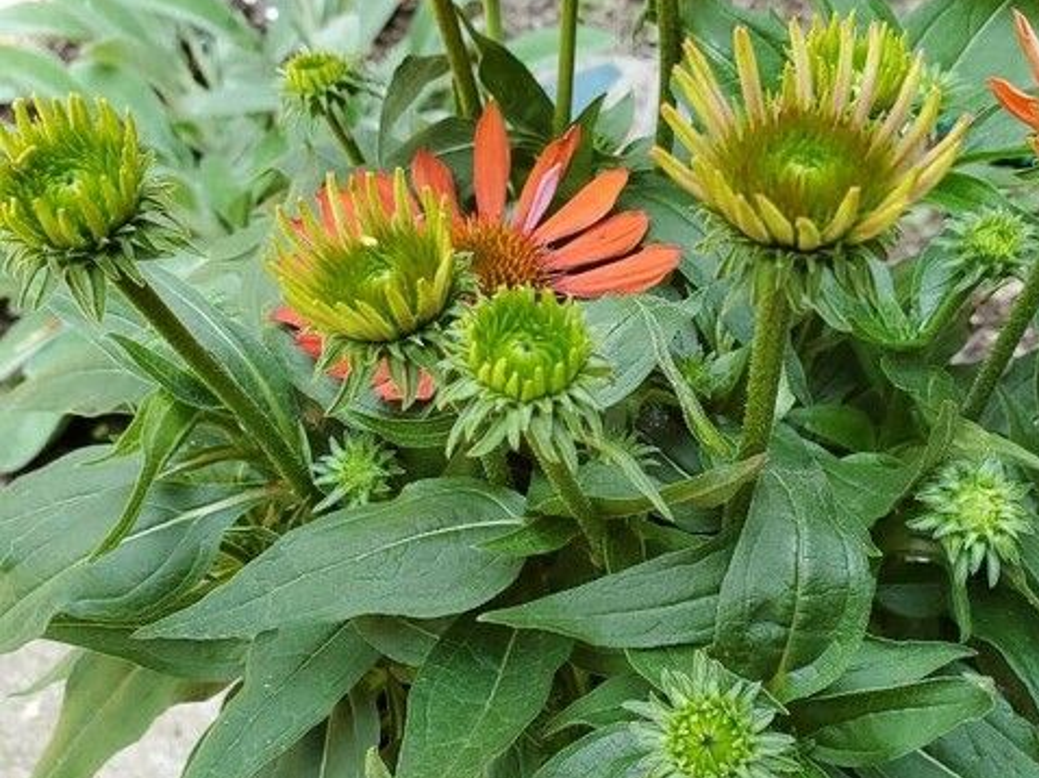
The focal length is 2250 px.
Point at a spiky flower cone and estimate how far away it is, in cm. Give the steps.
Location: (368, 281)
Opposite edges: (353, 174), (387, 396)
Size in the image = sqrt((387 - 353)**2 + (396 - 174)**2) = 225 px
True size ~ 4.6 cm
Depth = focal length * true size / size in the image = 2250 * 4.6 / 225 = 46.0 cm
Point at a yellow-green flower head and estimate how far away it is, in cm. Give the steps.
Location: (807, 144)
Opposite edges: (657, 151), (959, 144)
Size in the image = sqrt((959 - 657)**2 + (151 - 144)**2) = 302 px
True size ~ 5.8 cm
Depth = focal length * true size / size in the image = 2250 * 5.8 / 302 = 43.2 cm
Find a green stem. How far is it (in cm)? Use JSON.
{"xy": [1031, 296], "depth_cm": 50.6}
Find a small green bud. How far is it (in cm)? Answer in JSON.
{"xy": [711, 742], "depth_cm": 46.9}
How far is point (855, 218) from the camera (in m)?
0.419
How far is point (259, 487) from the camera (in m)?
0.573
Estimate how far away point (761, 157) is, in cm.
43.1
